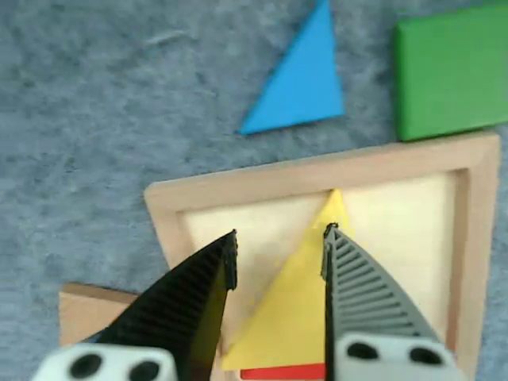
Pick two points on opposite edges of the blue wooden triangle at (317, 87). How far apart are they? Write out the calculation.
Physical size: about 2.3 cm
Endpoints: (279, 63), (342, 102)
Size in pixels = sqrt((342 - 279)^2 + (102 - 63)^2) = 74 px
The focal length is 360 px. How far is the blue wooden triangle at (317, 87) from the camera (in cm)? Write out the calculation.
Distance = focal length * physical size / size in pixels = 360 * 2.3 / 74 = 11.2 cm
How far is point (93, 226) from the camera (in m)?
0.14
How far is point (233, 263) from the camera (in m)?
0.12
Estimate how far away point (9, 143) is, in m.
0.13
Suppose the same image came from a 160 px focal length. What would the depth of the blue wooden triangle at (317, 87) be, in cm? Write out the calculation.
Distance = focal length * physical size / size in pixels = 160 * 2.3 / 74 = 5.0 cm
